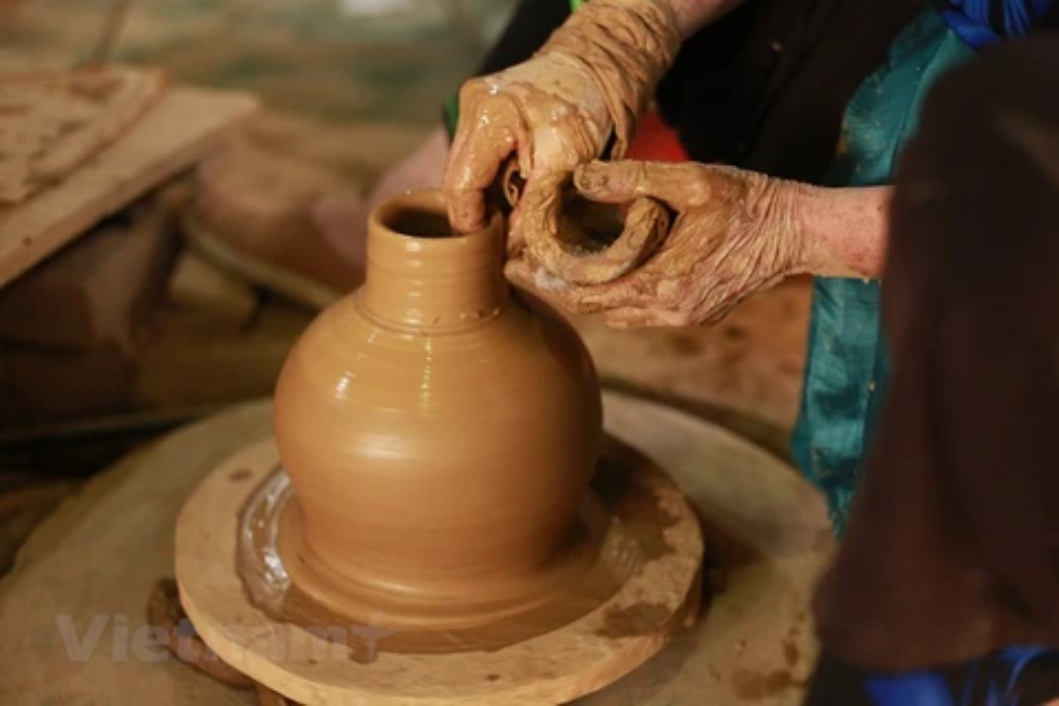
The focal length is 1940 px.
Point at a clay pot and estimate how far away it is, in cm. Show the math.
Location: (435, 422)
Opposite edges: (435, 612), (440, 197)
Apparent size = √((440 − 435)² + (612 − 197)²) = 415 px
Physical size ≈ 24.0 cm
Depth = focal length × physical size / apparent size = 1940 × 24.0 / 415 = 112.2 cm
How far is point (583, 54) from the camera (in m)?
1.211
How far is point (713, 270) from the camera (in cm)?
111.0
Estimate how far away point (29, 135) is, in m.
1.587
